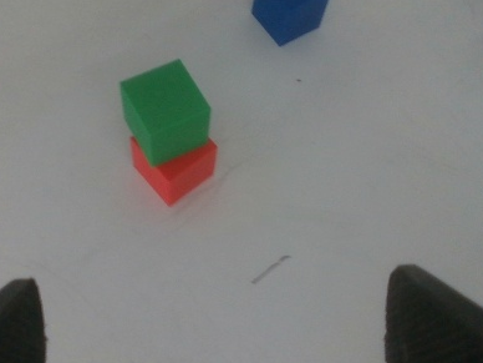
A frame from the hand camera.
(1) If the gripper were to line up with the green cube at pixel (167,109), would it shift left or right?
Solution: left
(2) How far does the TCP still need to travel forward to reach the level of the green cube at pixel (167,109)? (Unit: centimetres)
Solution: 29
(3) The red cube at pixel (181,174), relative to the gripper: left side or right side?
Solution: left
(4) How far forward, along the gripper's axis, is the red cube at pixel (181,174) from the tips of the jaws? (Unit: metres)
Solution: 0.31
